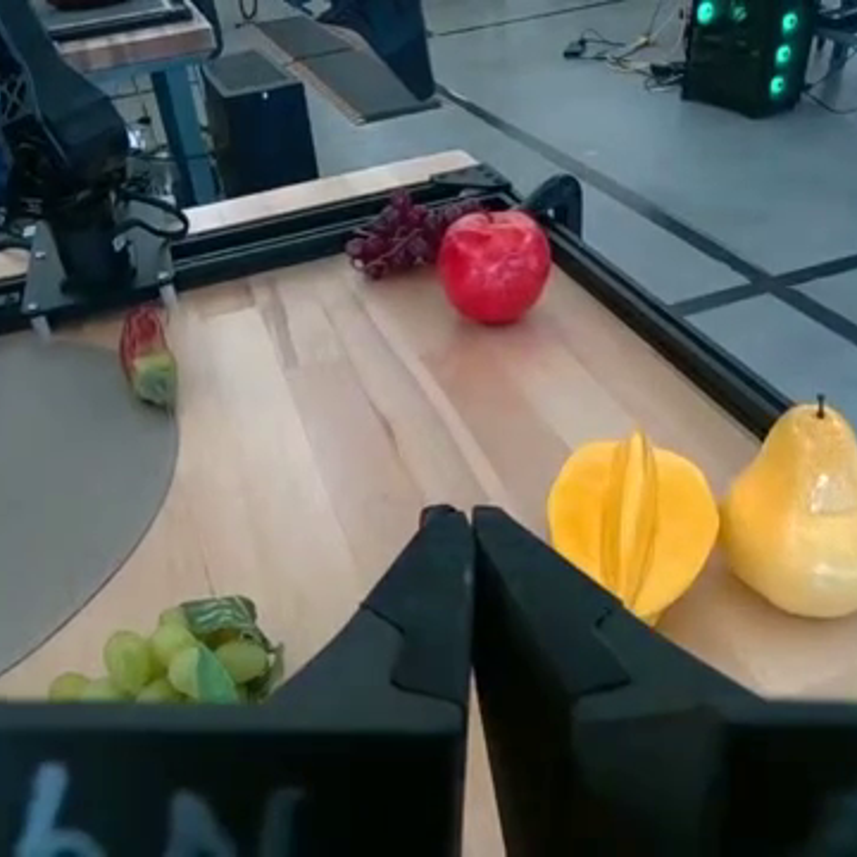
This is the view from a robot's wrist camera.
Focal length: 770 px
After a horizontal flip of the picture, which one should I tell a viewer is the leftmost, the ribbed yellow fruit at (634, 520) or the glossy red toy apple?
the ribbed yellow fruit

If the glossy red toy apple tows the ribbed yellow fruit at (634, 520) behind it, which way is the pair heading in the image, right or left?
left

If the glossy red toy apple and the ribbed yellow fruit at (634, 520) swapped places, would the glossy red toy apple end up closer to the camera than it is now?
yes

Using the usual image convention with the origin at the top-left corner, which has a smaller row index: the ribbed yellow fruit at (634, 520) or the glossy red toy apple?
the glossy red toy apple

